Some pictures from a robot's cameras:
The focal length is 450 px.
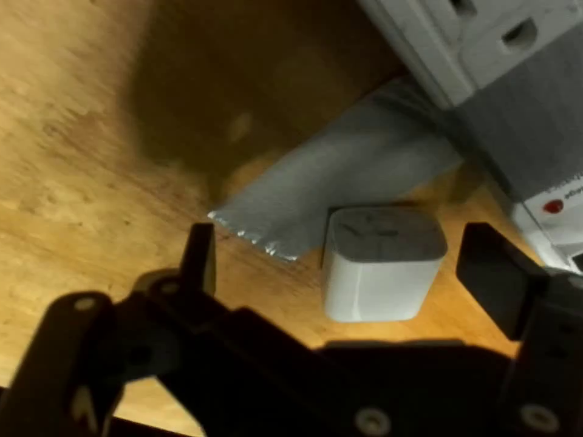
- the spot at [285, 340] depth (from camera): 0.09m
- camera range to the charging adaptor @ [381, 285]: 0.18m
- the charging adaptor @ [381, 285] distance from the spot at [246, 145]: 0.08m
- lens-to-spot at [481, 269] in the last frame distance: 0.15m
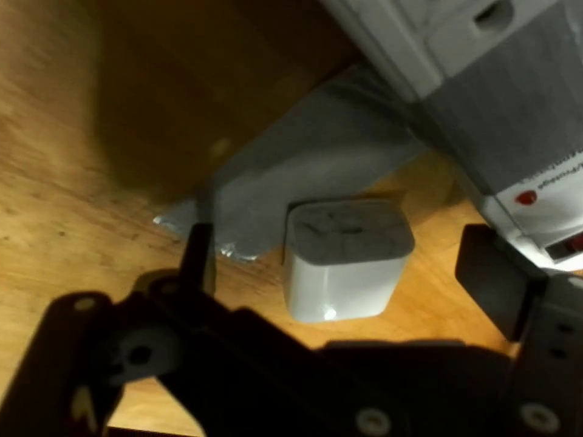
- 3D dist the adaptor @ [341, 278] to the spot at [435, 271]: 0.09m
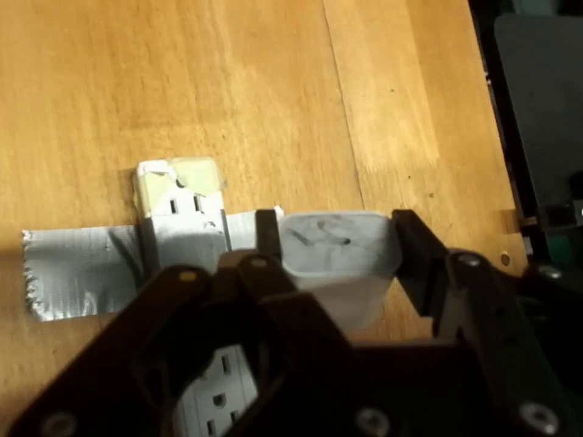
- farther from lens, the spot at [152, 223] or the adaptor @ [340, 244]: the spot at [152, 223]
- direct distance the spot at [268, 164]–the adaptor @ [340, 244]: 0.15m
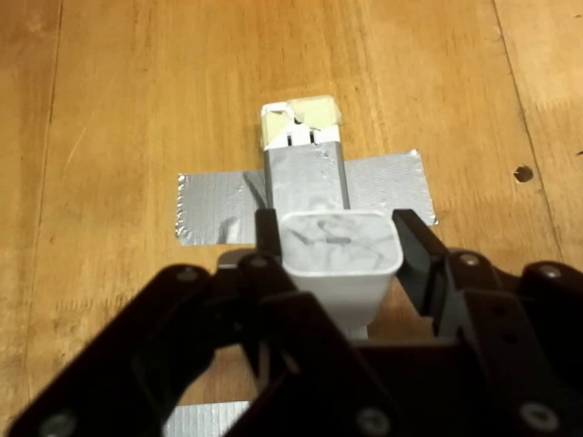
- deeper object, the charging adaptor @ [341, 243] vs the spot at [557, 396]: the charging adaptor @ [341, 243]
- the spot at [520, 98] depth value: 0.28m
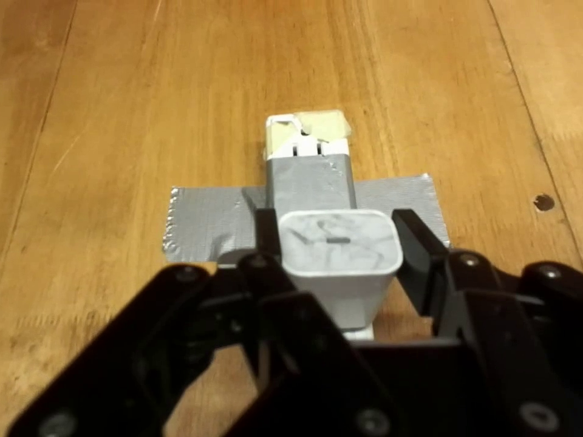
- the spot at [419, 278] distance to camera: 0.14m
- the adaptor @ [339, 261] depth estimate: 0.15m
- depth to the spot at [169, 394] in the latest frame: 0.10m
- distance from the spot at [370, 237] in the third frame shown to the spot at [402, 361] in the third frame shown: 0.07m
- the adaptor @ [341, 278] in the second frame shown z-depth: 0.16m
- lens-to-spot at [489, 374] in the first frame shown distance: 0.09m
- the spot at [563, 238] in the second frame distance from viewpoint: 0.15m
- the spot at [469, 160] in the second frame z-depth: 0.12m
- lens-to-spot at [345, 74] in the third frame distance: 0.34m
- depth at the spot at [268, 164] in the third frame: 0.30m
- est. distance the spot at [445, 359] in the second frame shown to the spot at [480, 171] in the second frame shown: 0.06m
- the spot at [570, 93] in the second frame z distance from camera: 0.11m
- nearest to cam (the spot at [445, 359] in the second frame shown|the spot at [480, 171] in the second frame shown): the spot at [445, 359] in the second frame shown
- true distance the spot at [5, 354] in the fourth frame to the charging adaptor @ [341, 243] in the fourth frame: 0.24m
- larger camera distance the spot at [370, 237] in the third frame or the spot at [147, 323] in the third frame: the spot at [370, 237] in the third frame
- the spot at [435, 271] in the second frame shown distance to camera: 0.23m
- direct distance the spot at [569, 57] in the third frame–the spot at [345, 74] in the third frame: 0.25m
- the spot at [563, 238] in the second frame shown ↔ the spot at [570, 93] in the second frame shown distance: 0.06m
